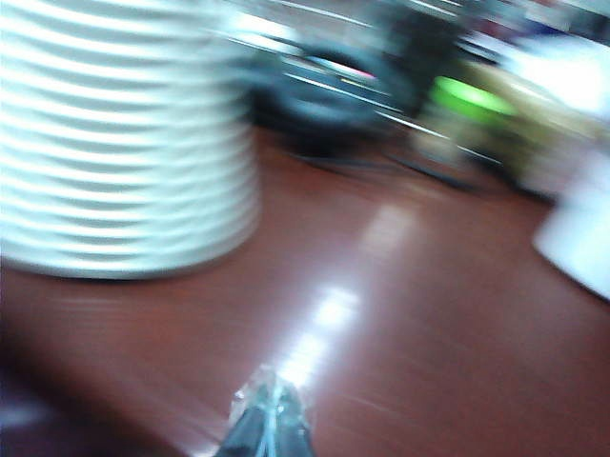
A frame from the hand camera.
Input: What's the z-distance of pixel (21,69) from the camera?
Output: 18.5 cm
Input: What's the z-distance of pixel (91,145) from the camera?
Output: 20.5 cm
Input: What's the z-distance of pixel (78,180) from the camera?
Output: 21.0 cm
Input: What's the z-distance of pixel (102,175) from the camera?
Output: 21.3 cm
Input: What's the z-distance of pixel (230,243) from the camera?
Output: 28.9 cm
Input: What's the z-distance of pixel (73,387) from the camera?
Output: 19.5 cm
